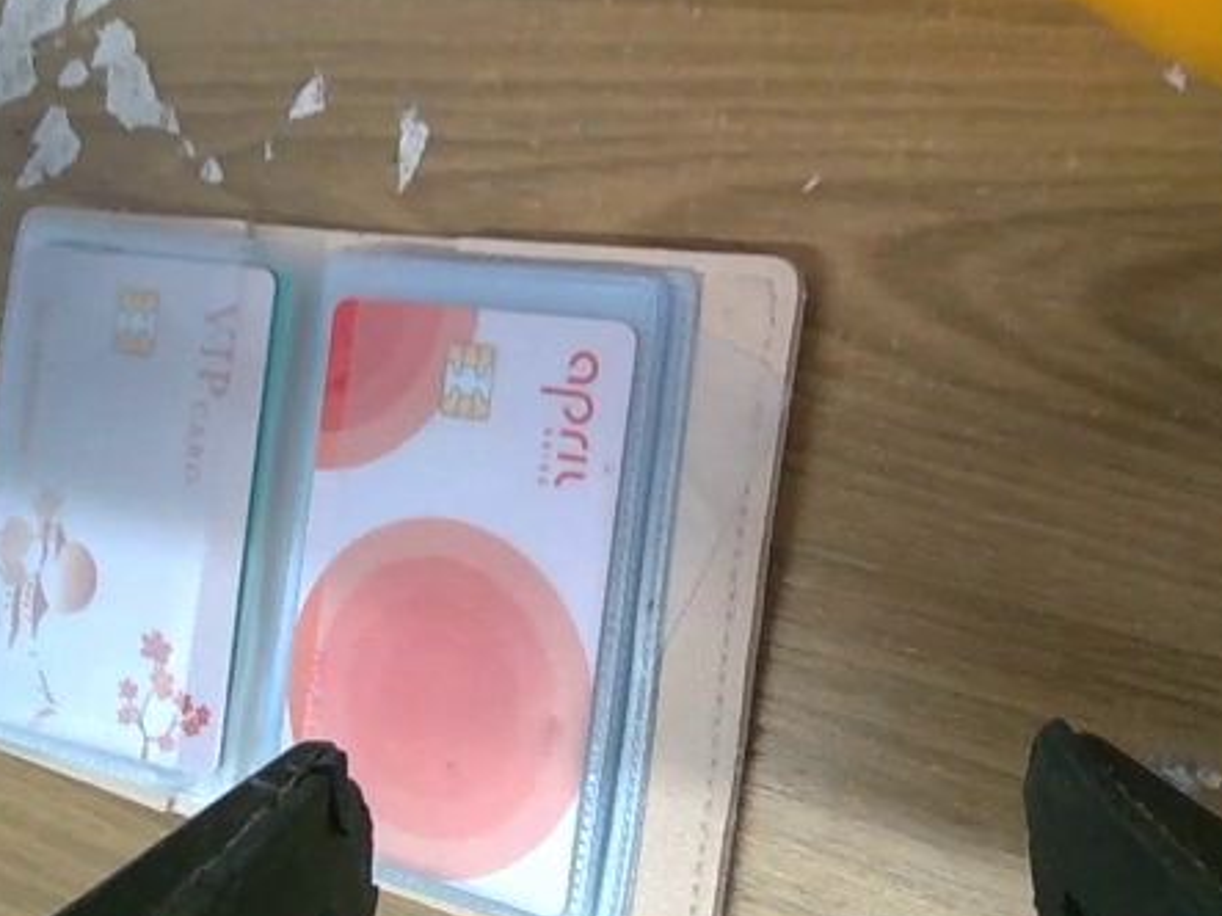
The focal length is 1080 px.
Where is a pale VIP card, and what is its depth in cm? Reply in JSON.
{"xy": [111, 511], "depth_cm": 18.6}
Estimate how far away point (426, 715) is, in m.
0.162
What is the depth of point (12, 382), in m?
0.194
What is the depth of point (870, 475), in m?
0.150
